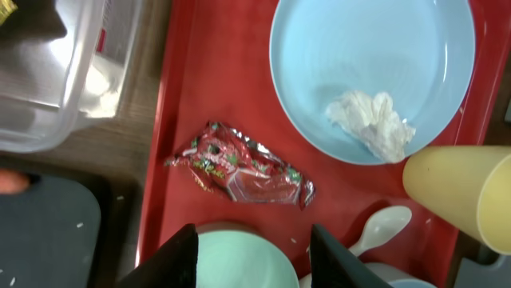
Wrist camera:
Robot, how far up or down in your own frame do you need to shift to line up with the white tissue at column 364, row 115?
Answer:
Up 0.1 inches
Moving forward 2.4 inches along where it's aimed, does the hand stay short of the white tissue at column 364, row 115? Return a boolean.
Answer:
True
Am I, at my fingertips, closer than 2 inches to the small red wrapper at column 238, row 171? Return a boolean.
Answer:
False
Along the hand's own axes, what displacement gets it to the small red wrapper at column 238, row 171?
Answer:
Left 0.5 inches; down 1.5 inches; forward 4.2 inches
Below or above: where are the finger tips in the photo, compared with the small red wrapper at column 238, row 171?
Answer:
Below
